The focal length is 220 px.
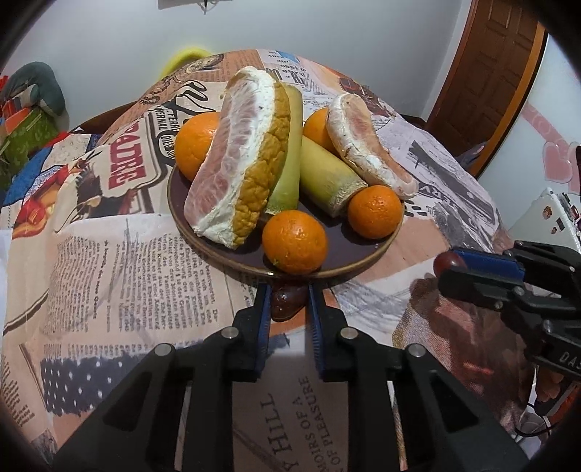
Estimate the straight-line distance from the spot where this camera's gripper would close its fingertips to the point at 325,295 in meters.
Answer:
0.021

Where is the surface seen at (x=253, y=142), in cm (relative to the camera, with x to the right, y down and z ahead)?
(-1.9, -4.5, 10.2)

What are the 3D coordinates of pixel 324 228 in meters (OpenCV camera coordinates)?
(0.024, -0.004, 0.159)

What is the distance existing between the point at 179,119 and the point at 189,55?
1099 mm

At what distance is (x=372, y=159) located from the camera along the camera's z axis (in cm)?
14.6

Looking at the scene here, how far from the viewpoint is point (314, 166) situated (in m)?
0.152

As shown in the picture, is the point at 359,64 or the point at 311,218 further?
the point at 359,64

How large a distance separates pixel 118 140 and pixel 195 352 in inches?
9.73

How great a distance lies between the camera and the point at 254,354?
0.231 ft

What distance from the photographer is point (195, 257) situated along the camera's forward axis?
0.132m

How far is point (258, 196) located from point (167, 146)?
173 mm

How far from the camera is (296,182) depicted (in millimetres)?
134

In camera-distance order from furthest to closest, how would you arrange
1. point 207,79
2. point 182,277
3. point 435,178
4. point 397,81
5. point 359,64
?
point 397,81 > point 359,64 > point 207,79 > point 435,178 > point 182,277

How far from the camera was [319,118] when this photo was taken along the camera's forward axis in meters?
0.178

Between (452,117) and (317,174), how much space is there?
219.2 centimetres

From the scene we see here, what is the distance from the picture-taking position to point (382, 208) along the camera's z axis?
0.129 metres

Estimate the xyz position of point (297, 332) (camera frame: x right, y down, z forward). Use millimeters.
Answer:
(3, 54, 115)

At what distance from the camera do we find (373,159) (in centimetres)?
14.6

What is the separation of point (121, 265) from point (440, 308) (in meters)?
0.221

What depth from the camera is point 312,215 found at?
166 mm

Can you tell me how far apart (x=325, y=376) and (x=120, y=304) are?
11.9 centimetres

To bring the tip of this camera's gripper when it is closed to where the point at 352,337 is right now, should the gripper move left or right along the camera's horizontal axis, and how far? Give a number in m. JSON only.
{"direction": "right", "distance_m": 0.023}

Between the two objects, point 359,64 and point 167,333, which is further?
point 359,64

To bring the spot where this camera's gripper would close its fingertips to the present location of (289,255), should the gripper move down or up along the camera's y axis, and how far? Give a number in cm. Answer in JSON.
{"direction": "up", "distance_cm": 2.5}

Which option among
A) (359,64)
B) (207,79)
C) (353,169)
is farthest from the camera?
(359,64)

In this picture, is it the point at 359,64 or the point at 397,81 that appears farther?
the point at 397,81

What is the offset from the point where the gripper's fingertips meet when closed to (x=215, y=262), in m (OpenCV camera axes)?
(-0.047, -0.017, 0.002)
